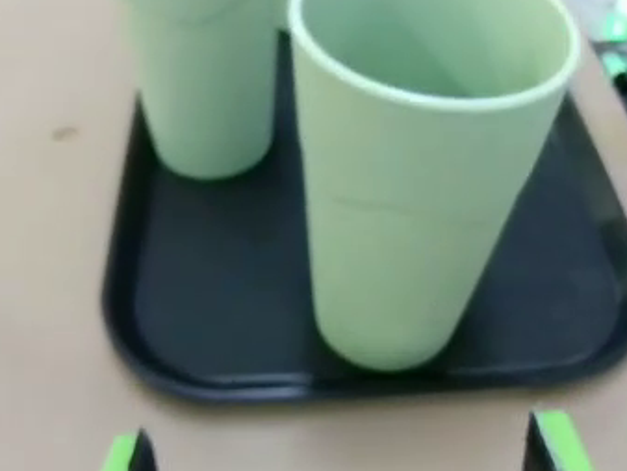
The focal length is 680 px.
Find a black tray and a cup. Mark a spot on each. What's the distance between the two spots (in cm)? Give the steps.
Black tray: pixel (206, 293), depth ≈ 31.9 cm
Cup: pixel (436, 52), depth ≈ 24.1 cm
Offset in the image plane ≈ 13.4 cm
Depth offset = 31.9 − 24.1 = 7.8 cm
Total distance = √(offset in the image plane² + depth offset²) = √(13.4² + 7.8²) = 15.5 cm
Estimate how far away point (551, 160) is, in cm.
37.4
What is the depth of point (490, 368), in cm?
29.0
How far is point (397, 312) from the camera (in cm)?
25.2
